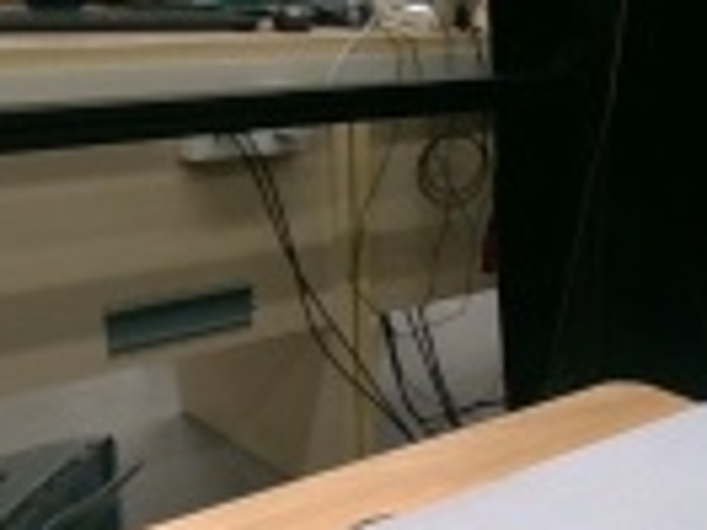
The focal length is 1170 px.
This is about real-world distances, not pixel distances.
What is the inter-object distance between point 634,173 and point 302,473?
806 mm

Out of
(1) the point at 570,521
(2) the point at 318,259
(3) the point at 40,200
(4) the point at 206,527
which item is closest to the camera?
(1) the point at 570,521

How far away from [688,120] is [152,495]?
104.9 centimetres

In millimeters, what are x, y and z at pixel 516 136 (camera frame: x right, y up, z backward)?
(213, 164, -1515)

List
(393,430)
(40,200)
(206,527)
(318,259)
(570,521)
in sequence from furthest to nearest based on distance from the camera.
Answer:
(393,430) > (318,259) > (40,200) > (206,527) > (570,521)

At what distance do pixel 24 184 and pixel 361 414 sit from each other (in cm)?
64.0

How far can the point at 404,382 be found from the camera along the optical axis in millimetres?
1911

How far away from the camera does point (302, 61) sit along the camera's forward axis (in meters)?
1.57

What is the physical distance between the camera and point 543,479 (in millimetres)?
551

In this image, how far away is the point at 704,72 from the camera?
1.50 metres

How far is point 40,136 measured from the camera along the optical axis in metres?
1.15

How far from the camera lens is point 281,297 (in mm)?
1706

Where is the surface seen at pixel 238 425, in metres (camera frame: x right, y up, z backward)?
(-0.201, -0.292, -2.130)

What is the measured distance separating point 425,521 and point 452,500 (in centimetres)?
2.3

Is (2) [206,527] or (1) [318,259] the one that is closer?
(2) [206,527]

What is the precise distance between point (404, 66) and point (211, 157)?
11.66 inches

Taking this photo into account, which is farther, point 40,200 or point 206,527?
point 40,200

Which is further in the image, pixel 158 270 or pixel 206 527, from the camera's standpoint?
pixel 158 270

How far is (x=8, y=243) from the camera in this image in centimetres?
148.1

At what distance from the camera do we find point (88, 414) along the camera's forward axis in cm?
228.7

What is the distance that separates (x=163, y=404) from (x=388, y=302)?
2.311 feet

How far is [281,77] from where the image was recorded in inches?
60.24

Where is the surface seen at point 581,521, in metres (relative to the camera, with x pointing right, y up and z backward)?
(0.102, -0.116, -0.509)
